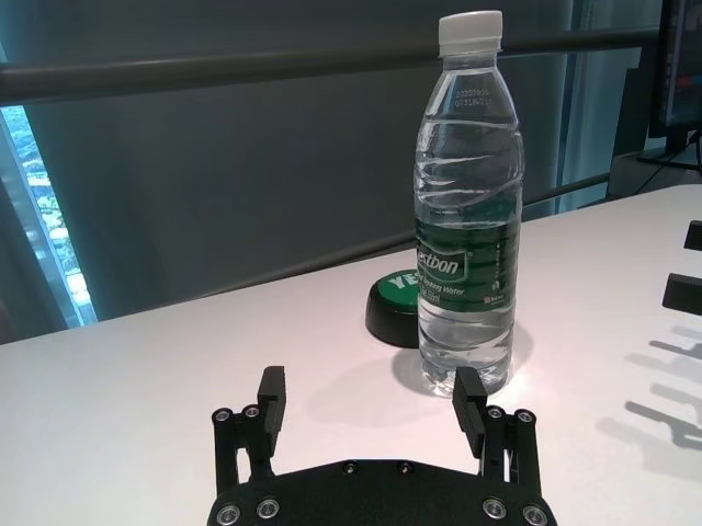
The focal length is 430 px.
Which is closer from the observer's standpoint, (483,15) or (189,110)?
(483,15)

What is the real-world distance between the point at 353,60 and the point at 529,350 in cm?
55.5

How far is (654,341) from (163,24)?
2.704 ft

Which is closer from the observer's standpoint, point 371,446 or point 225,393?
point 371,446

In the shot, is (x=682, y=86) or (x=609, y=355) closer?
(x=609, y=355)

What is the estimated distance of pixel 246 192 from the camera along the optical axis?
2.906 ft

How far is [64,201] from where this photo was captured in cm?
75.7

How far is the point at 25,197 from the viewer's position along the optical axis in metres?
0.735

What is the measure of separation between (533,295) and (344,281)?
0.187 meters

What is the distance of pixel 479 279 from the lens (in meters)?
0.244

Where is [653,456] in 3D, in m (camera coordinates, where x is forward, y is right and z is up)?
(0.231, 0.166, -0.106)

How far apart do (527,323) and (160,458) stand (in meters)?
0.289

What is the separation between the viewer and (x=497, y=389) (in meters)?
0.285

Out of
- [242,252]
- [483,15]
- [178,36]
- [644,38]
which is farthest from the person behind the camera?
[644,38]

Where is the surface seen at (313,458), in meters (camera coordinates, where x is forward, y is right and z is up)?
(0.250, -0.020, -0.115)

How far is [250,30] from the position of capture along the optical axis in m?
0.795

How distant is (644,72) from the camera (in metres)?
1.117

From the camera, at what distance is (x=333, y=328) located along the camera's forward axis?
377 millimetres

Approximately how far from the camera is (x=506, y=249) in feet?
0.776

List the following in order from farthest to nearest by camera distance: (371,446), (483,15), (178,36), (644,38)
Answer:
(644,38) > (178,36) > (371,446) > (483,15)

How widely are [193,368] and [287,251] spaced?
63.8 cm

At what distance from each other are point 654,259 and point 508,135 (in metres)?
0.339

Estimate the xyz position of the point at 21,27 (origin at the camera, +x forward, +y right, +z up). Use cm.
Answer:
(64.3, -49.1, 35.3)
